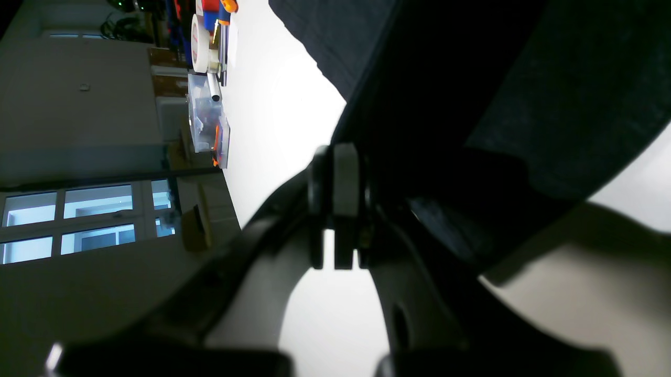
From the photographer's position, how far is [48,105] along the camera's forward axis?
2.770 m

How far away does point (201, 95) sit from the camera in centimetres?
68.9

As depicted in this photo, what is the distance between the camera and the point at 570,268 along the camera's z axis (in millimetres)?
122

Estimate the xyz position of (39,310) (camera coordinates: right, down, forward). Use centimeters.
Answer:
(-190.2, 75.6, 175.3)

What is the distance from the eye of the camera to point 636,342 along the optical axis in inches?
4.19

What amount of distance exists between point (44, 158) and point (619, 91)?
12.187 feet

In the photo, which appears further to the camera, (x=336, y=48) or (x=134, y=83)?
(x=134, y=83)

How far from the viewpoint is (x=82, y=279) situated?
6.316ft

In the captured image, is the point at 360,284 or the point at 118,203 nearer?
the point at 360,284

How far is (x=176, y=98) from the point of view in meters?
2.823

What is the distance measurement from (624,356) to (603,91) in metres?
0.104

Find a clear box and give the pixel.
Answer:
(207,126)

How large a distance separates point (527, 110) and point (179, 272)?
2.475 meters

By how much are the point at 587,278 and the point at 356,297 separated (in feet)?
0.675

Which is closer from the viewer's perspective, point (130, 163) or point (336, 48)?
point (336, 48)

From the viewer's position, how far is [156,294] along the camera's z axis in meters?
1.992

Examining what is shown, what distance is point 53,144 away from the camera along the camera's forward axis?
2.568 m

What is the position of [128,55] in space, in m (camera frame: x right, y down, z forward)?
(-2.625, -1.683, 3.474)
